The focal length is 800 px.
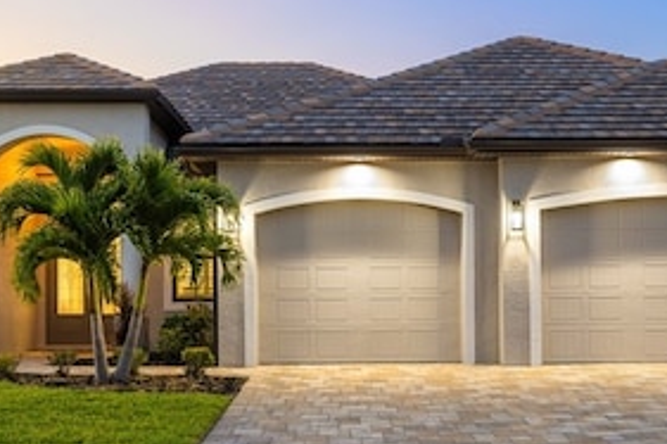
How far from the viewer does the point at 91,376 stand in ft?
38.5

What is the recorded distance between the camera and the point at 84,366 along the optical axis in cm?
1319

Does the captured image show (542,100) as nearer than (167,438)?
No

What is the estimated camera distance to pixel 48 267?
58.6 feet

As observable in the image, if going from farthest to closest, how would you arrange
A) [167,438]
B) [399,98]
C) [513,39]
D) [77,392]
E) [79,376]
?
1. [513,39]
2. [399,98]
3. [79,376]
4. [77,392]
5. [167,438]

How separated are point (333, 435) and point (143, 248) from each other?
14.7ft

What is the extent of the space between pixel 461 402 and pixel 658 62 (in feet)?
30.8

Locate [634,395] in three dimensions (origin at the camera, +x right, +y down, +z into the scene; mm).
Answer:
(3798, 2182, 9732)

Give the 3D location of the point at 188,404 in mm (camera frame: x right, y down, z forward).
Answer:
(-1696, 2150, 9218)

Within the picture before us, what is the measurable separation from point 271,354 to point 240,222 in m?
2.31

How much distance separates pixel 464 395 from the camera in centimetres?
995

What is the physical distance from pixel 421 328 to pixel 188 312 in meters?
4.09

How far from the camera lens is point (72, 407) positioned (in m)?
8.88

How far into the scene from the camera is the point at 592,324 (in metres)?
13.1

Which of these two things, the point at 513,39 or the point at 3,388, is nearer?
the point at 3,388

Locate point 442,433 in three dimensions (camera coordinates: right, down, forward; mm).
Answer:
(1079, 2089, 7656)

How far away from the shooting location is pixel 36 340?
17436 mm

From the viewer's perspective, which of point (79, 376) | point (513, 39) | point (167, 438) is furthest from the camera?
point (513, 39)

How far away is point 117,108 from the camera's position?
15.0 m

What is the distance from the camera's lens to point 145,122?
15.1m

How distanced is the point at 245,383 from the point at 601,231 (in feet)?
21.0

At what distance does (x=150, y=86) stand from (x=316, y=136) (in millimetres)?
3660

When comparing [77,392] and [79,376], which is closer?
[77,392]
